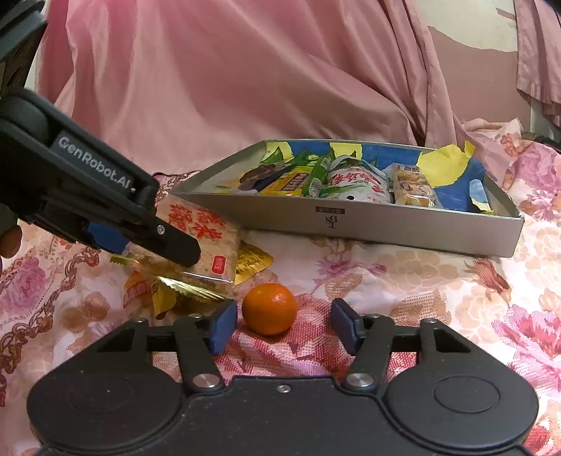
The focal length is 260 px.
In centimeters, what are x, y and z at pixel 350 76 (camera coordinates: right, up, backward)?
(11.6, 28.6, -37.9)

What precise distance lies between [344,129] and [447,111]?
0.19 meters

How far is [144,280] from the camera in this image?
0.615 feet

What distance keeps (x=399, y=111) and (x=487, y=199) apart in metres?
0.23

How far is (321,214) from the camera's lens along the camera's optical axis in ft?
0.68

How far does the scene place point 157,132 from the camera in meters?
0.51

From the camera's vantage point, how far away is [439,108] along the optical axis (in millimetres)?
334

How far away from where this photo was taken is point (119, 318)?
0.17 metres

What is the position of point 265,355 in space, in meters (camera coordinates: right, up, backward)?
(-0.010, -0.064, -0.137)

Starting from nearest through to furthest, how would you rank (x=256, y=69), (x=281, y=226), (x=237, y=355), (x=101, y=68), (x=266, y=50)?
(x=237, y=355) → (x=281, y=226) → (x=266, y=50) → (x=256, y=69) → (x=101, y=68)

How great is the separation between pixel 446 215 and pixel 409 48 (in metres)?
0.35

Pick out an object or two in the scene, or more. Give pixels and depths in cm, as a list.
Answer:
- rice cracker pack [207, 242]: 18.5 cm
- box [414, 228]: 18.3 cm

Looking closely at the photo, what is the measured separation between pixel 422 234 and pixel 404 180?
7.6 centimetres

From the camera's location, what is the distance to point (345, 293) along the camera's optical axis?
16.7 centimetres

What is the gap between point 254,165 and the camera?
427mm

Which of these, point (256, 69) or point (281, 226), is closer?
point (281, 226)

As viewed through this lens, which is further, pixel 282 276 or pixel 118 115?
pixel 118 115

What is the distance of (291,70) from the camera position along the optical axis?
34.0 centimetres
